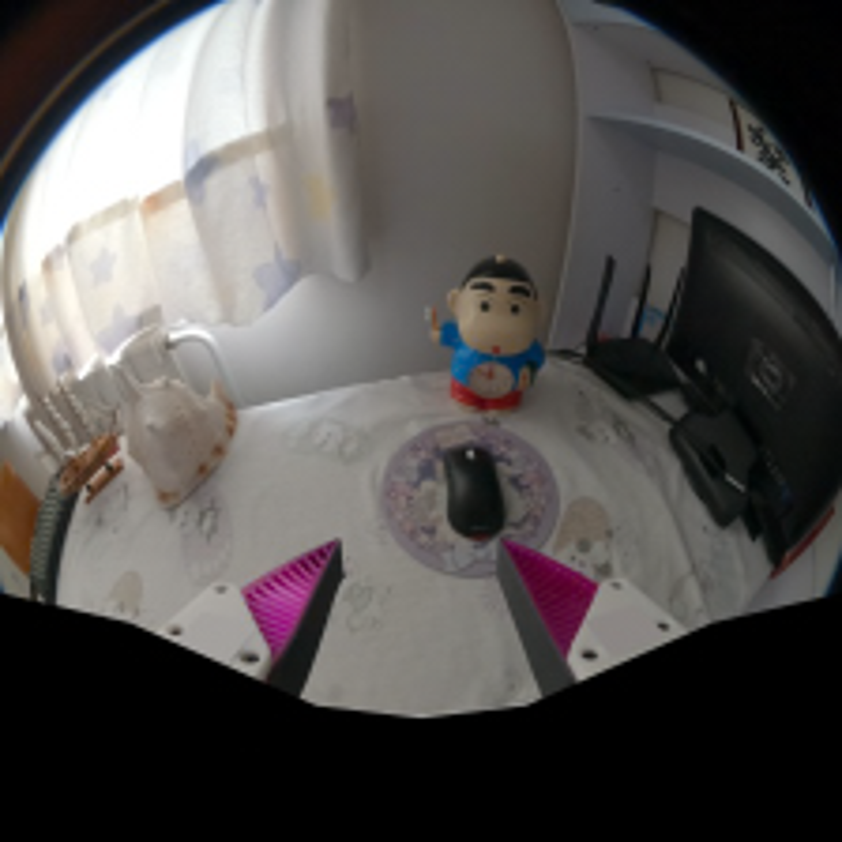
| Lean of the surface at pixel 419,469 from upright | 87 degrees |
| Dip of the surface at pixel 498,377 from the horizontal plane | 90 degrees |
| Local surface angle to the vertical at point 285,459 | 90 degrees |
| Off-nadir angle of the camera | 43 degrees |
